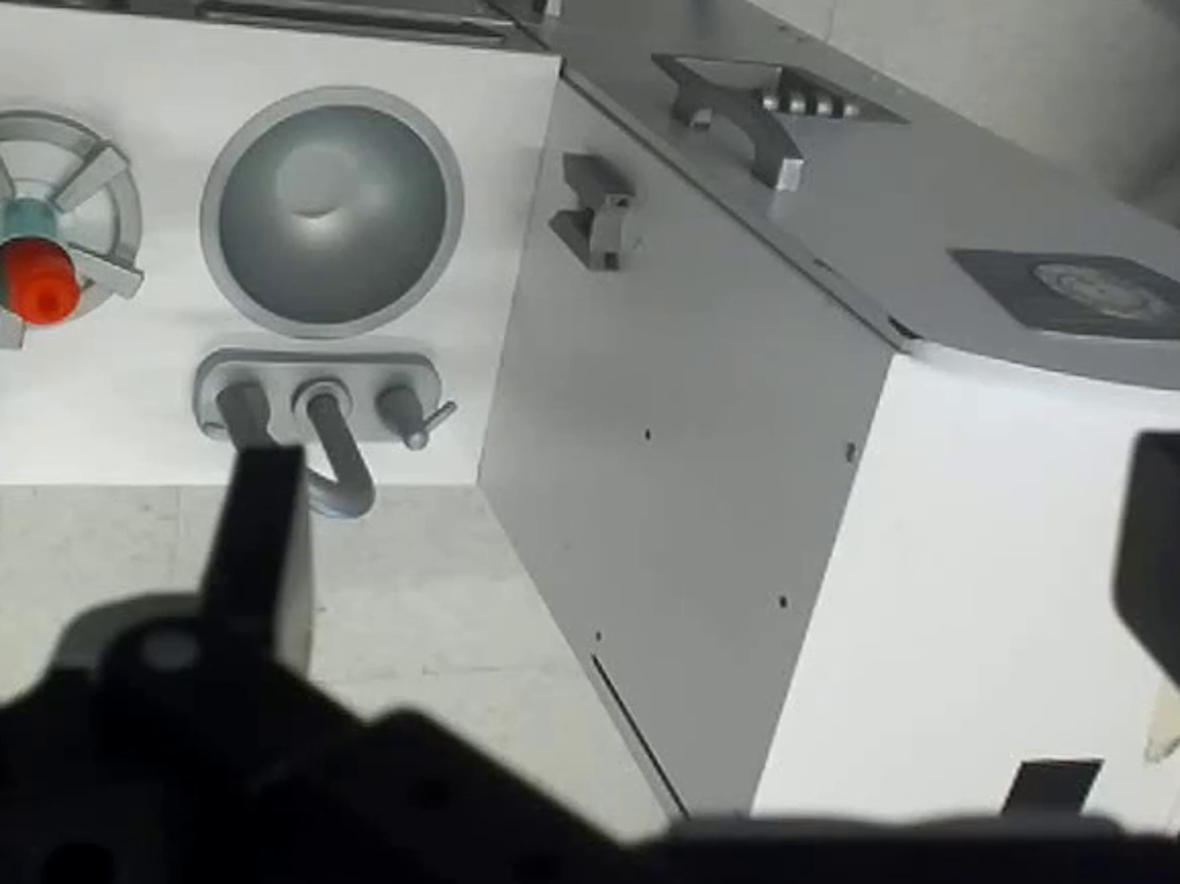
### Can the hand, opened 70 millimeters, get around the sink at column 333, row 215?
no

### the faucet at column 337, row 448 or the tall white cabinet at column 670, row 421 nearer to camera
Comparing how far the faucet at column 337, row 448 and the tall white cabinet at column 670, row 421 are from the camera, the nearer is the tall white cabinet.

